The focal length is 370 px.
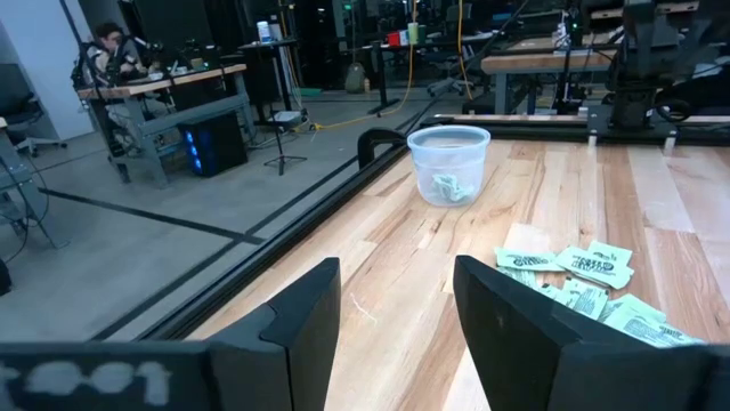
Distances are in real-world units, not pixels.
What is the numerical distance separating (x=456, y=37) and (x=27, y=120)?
198.91 inches

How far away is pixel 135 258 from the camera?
2067mm

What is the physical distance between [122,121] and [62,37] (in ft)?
7.917

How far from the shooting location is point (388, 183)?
58.3 centimetres

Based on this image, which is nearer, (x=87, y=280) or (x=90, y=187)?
(x=87, y=280)

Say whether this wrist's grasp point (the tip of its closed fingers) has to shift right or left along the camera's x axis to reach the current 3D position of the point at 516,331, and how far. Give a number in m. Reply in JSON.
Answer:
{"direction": "right", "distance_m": 0.019}

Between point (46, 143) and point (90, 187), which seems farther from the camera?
point (46, 143)

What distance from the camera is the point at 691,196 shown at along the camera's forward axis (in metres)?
0.439

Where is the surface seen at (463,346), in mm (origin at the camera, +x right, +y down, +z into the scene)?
(73, 103, 280)

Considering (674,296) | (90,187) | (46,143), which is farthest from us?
(46,143)

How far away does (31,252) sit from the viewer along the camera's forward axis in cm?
226.4

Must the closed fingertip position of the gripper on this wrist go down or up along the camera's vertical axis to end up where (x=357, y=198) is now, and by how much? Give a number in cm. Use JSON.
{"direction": "up", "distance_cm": 3.7}

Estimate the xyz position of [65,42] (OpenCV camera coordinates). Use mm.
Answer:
(-3705, -2051, 4478)

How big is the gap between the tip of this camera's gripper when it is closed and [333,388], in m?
0.187

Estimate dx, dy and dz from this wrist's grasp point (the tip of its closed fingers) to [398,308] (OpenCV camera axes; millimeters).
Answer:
(17, 67, 215)

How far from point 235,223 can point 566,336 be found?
242.5cm

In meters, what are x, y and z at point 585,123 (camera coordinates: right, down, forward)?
(0.400, -0.158, 0.672)

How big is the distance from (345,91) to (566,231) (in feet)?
17.443

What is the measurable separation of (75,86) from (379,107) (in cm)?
290.1

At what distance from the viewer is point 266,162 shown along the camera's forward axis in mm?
3321

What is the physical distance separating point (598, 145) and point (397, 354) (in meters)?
0.547

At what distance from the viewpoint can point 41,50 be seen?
4332 mm

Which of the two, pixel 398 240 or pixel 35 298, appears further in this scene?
pixel 35 298

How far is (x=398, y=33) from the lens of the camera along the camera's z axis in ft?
11.546

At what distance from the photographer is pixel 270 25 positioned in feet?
12.383

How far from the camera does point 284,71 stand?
423.6cm

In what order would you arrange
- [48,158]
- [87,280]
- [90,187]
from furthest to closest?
[48,158] > [90,187] > [87,280]
